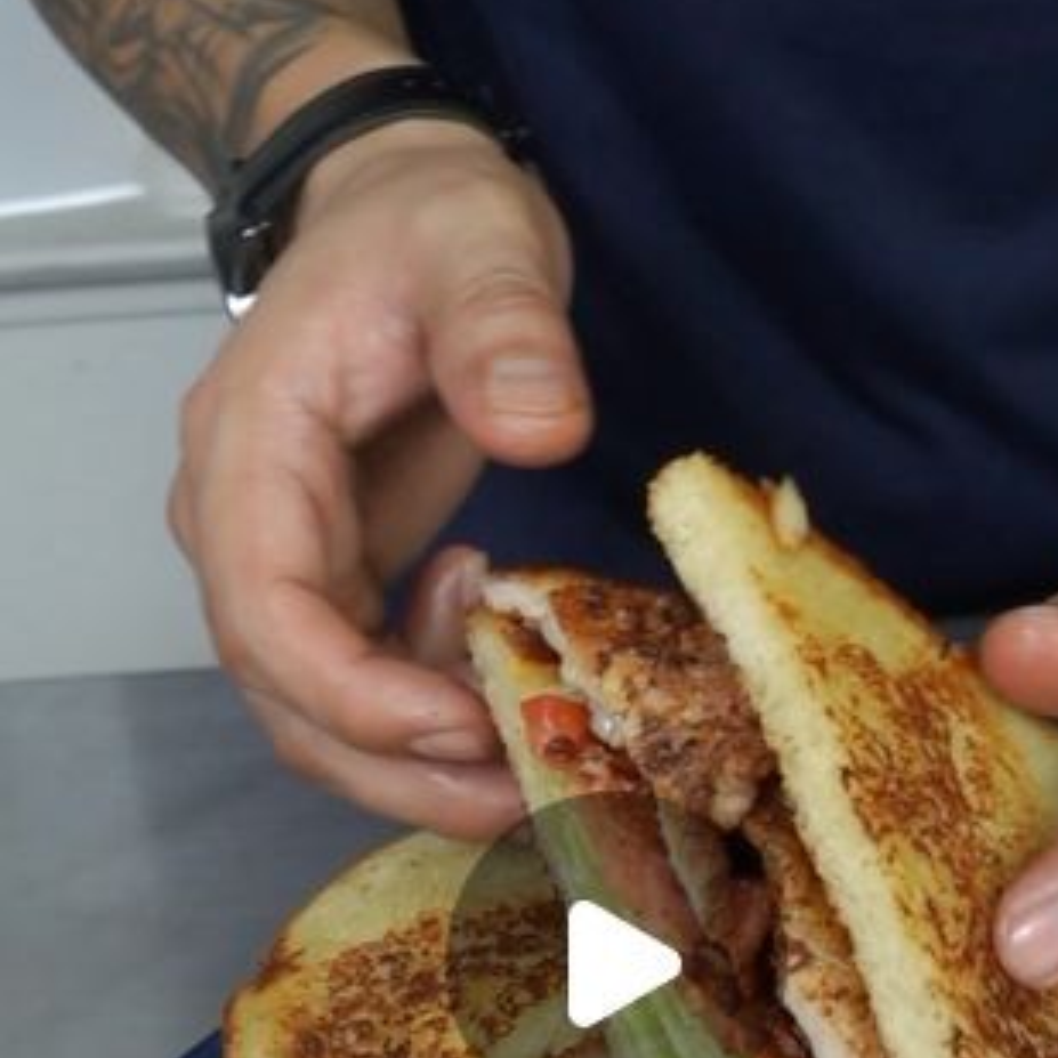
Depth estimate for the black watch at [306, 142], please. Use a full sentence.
From the viewpoint of this photo, the black watch at [306, 142] is 0.886 m away.
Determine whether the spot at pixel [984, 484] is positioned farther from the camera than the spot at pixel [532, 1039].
Yes.
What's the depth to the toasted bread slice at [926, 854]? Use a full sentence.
From where the picture was taken, the toasted bread slice at [926, 854] is about 0.781 m away.
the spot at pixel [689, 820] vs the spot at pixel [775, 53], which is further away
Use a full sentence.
Seen from the camera, of the spot at pixel [689, 820] and the spot at pixel [775, 53] the further one is the spot at pixel [775, 53].
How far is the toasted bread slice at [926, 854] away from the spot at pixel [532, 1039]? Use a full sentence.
Measured point to point, the toasted bread slice at [926, 854] and the spot at pixel [532, 1039] are 0.085 m apart.
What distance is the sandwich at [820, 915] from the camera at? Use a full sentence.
Looking through the camera, the sandwich at [820, 915] is about 0.787 m away.
